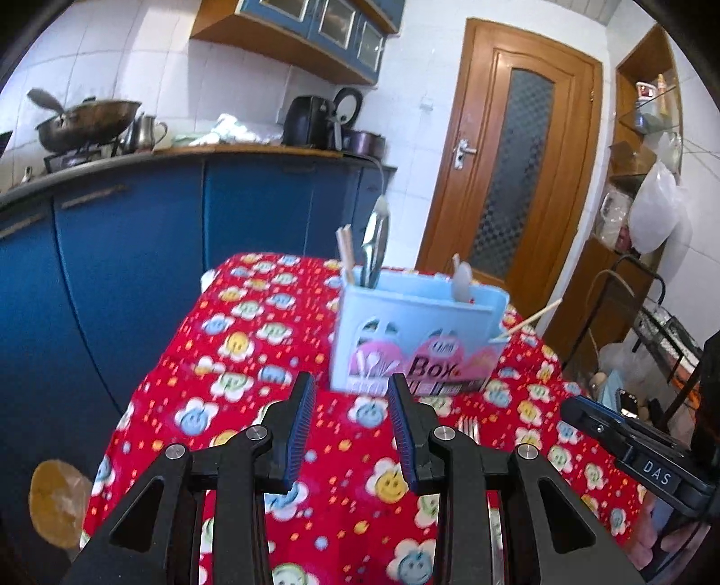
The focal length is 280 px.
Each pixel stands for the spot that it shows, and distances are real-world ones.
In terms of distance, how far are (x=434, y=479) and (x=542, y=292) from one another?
1.710 metres

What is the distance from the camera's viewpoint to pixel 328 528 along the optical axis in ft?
0.491

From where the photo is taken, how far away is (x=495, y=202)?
1323 mm

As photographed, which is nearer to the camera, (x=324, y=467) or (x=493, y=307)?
(x=324, y=467)

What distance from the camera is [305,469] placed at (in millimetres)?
189

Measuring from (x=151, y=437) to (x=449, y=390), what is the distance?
301 mm

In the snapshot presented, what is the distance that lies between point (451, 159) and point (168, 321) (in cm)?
152.3

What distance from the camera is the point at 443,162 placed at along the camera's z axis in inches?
53.35

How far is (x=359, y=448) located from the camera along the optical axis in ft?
0.701

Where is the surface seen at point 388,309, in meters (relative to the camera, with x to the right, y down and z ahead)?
(0.029, 0.001, 0.234)

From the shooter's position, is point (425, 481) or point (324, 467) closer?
point (425, 481)

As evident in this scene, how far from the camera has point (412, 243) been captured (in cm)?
166.3

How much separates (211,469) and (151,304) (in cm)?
66.6

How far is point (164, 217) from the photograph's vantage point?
0.498 meters

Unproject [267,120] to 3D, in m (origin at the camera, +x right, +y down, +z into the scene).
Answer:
(-0.443, -0.962, 1.139)

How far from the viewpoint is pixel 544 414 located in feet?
0.871

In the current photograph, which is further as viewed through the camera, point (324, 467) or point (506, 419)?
point (506, 419)
